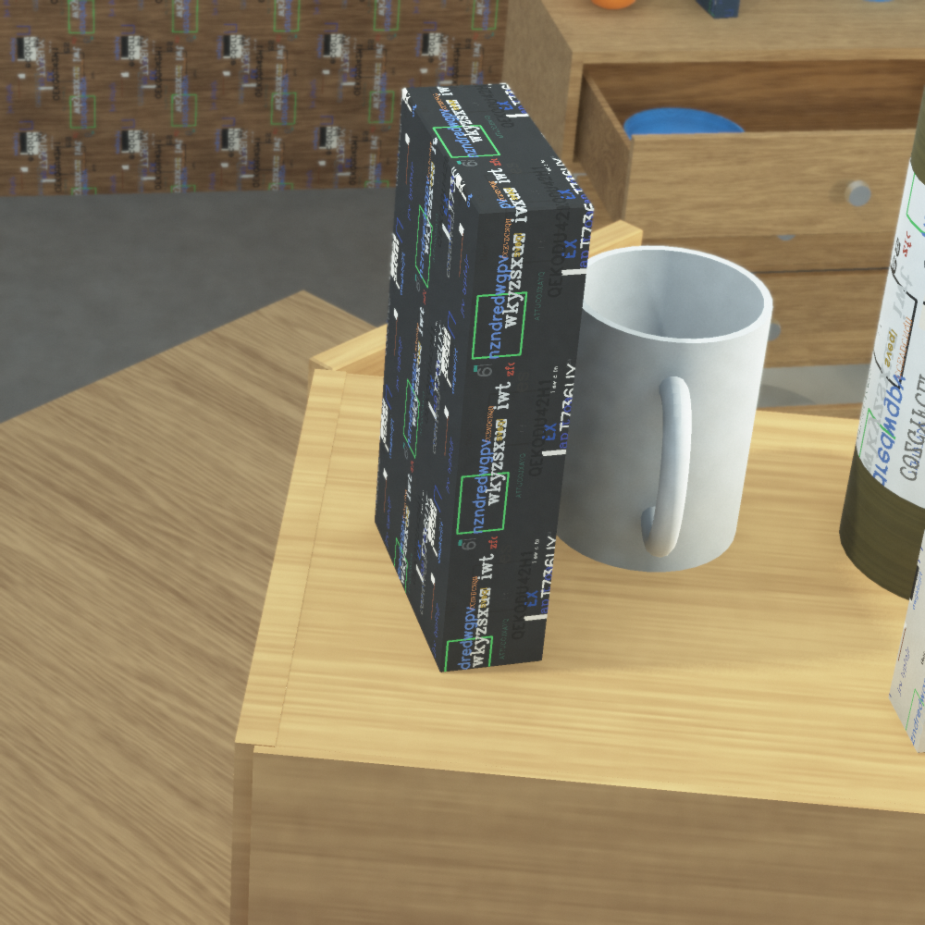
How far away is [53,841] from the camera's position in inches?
53.92

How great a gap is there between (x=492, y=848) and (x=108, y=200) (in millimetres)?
2999

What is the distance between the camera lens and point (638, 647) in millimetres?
818

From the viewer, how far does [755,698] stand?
79.8 centimetres

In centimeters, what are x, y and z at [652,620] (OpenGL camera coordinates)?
(6.8, -5.6, -83.2)

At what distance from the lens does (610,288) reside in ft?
2.84

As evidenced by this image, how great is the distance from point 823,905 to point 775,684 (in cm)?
7.7

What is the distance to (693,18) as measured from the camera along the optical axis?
8.719 feet

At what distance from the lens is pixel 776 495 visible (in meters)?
0.91

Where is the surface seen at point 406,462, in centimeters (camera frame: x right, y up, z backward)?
(-2.0, 0.0, -81.6)

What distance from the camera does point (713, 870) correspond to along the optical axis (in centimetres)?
77.1

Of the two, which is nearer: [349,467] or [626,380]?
[626,380]

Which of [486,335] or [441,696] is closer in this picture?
[486,335]

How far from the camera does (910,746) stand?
78.2 centimetres

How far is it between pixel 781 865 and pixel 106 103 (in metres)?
2.99

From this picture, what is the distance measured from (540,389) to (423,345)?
0.179 feet

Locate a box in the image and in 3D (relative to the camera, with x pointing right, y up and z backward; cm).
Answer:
[478, 370], at (0.5, 2.9, -73.4)
